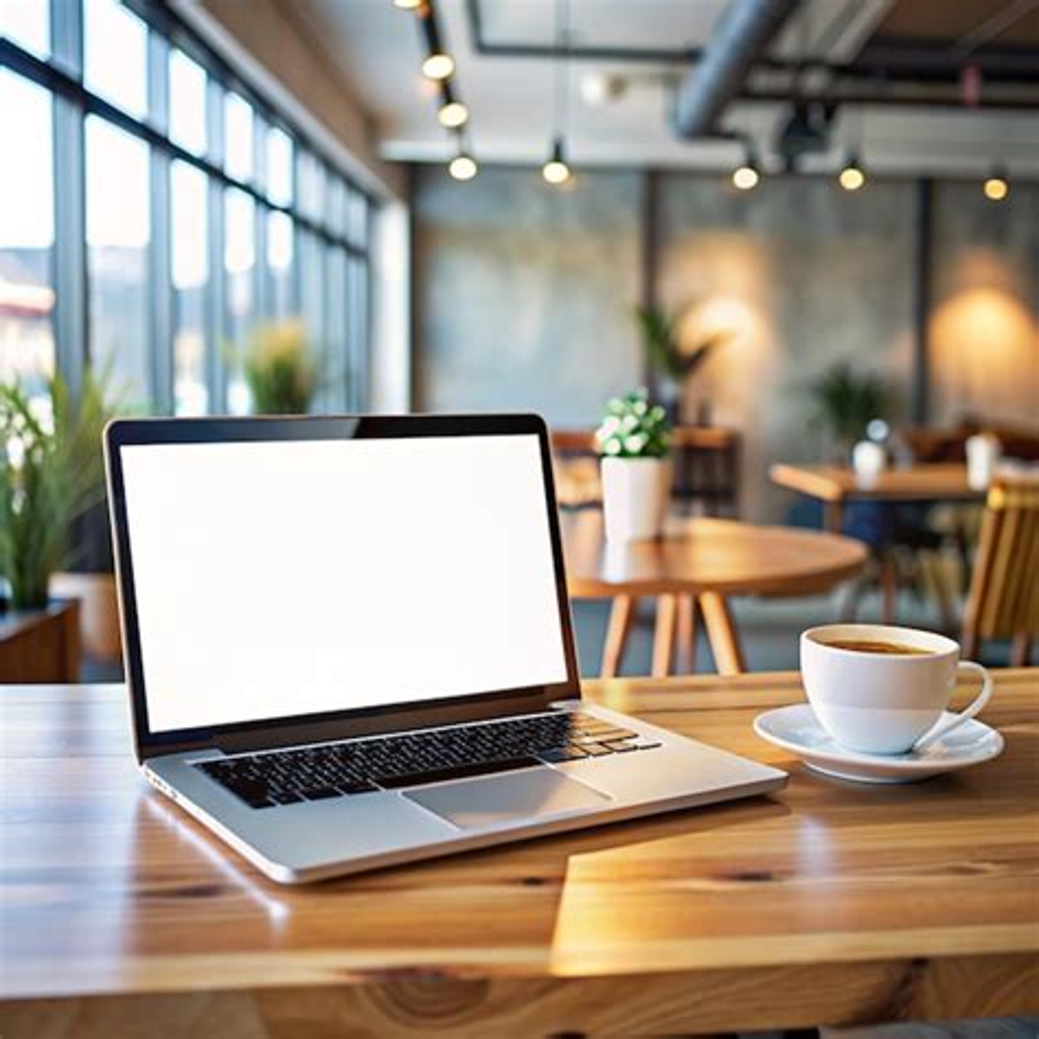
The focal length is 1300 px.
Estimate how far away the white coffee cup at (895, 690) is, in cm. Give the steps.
Edge pixels: (803, 688), (992, 688)
Real size ~ 13.2 cm
Size in the image = 992 - 803 = 189 px
Depth = focal length * real size / size in the image = 1300 * 13.2 / 189 = 90.8 cm
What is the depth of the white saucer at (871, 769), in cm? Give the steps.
Edge pixels: (752, 729), (1003, 750)
Real size ~ 17.9 cm
Size in the image = sqrt((1003 - 752)**2 + (750 - 729)**2) = 252 px
Depth = focal length * real size / size in the image = 1300 * 17.9 / 252 = 92.3 cm
